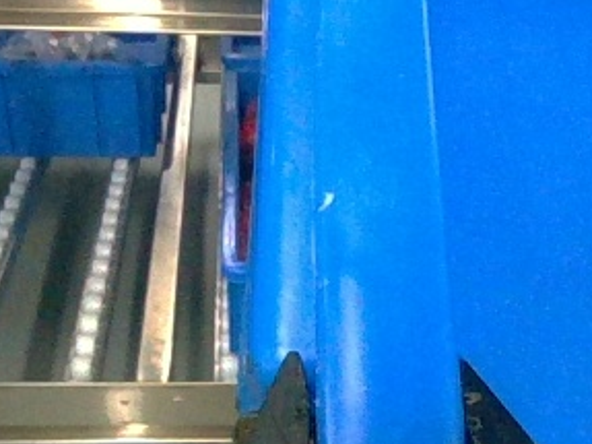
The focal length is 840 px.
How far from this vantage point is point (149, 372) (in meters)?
0.988

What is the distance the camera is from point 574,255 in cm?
27.1

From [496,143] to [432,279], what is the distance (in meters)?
0.197

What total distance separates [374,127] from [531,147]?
0.640 ft

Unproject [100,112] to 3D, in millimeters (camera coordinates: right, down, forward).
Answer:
(-280, -157, 1189)

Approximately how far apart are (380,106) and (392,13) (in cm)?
1.6

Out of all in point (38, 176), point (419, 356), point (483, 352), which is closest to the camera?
point (419, 356)

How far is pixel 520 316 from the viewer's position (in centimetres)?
25.3

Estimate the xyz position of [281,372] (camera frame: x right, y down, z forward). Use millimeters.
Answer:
(-2, 16, 92)

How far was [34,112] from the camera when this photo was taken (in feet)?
3.930

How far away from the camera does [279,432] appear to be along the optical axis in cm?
8.5

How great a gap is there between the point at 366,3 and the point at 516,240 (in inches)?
6.66

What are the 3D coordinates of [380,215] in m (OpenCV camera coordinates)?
(0.010, -0.001, 0.096)

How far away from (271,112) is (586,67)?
221 mm

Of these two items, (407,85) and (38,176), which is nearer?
(407,85)

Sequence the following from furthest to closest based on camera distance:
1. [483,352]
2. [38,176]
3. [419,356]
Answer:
[38,176] > [483,352] > [419,356]

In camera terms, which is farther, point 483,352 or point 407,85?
point 483,352

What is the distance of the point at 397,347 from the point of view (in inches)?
3.42

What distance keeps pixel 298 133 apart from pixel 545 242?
0.185m

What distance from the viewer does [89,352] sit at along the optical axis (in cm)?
98.8

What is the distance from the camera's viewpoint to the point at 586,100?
0.293 m

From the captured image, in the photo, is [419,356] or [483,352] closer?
[419,356]

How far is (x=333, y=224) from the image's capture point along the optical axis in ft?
0.315
